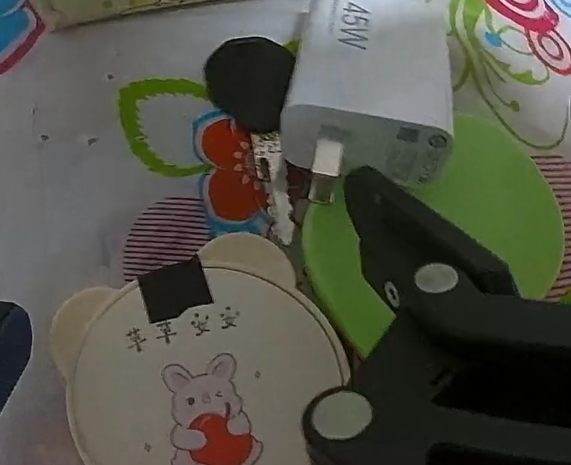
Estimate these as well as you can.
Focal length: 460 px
By what amount is the black key located at (251, 93) deeper than point (374, 123)? Measure in centimetres. Leave out the unit.

3.0

Say which is nearer to the lens: point (247, 114) or point (285, 415).

point (285, 415)

Next: depth of point (207, 93) minus depth of point (272, 370). Measure in centimetres. Leave out the unit.

3.0

For this image, determine the depth of the cream bear-shaped disc located at (205, 400). Measure in centimetres. Leave out the unit.

11.0

